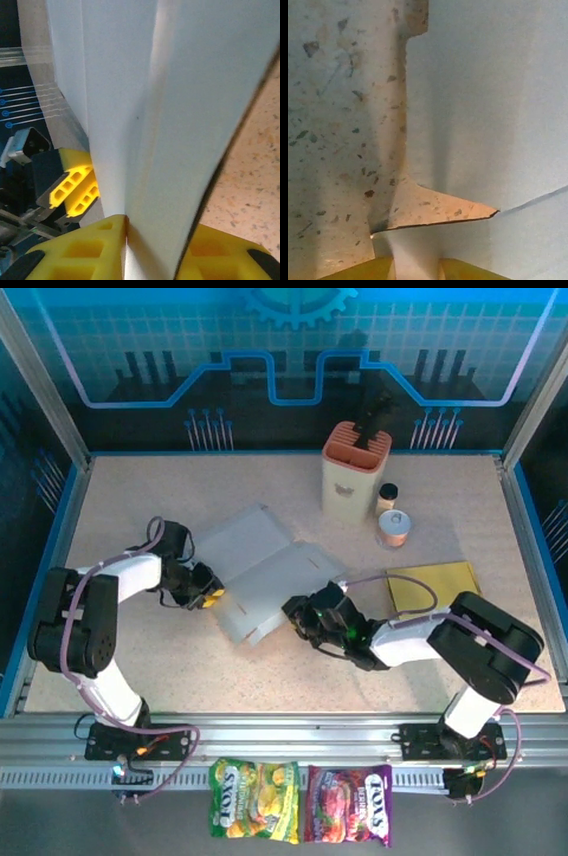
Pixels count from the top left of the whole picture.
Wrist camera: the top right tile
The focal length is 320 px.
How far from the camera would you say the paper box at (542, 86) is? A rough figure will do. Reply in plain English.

The camera is 9 centimeters from the paper box at (542, 86).

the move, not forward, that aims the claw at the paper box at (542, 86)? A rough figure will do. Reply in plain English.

4 centimeters right and 5 centimeters up, then it's aligned.

